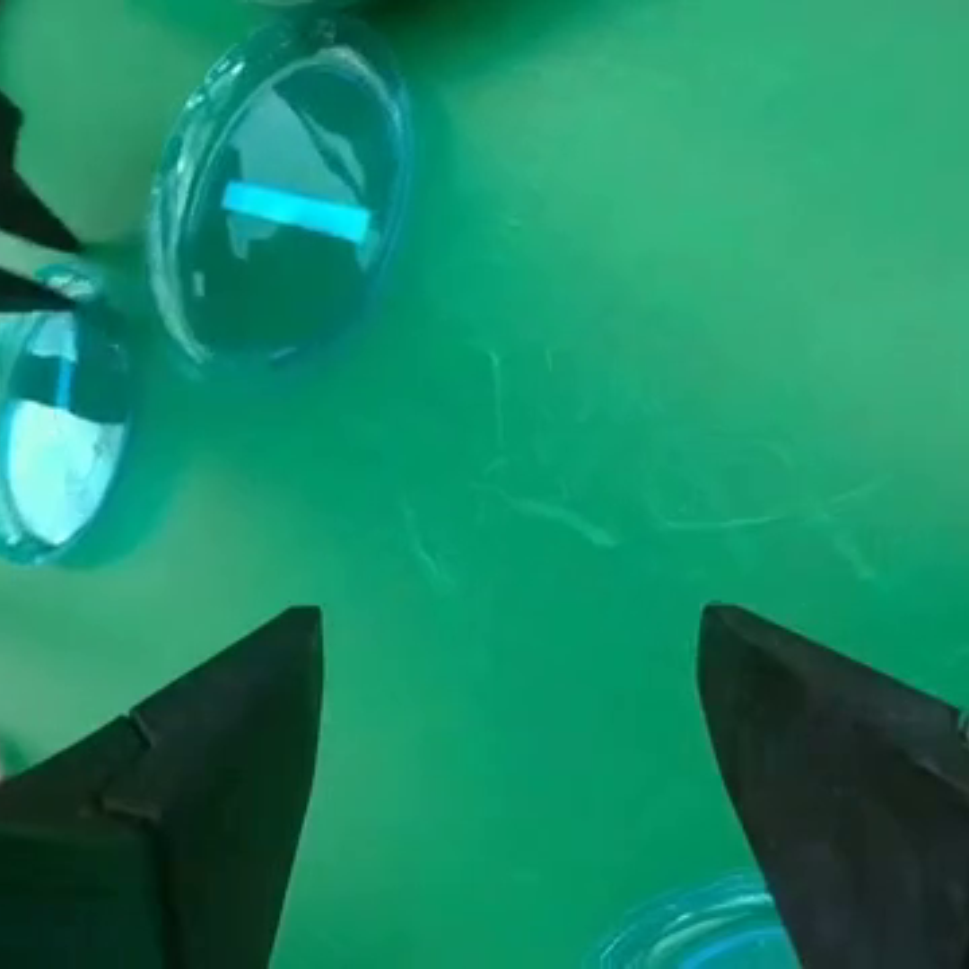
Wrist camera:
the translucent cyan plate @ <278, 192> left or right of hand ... Left.
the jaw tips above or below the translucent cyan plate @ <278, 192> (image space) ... Below.
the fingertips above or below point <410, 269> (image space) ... Below.
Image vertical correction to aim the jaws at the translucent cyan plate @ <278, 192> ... Up.
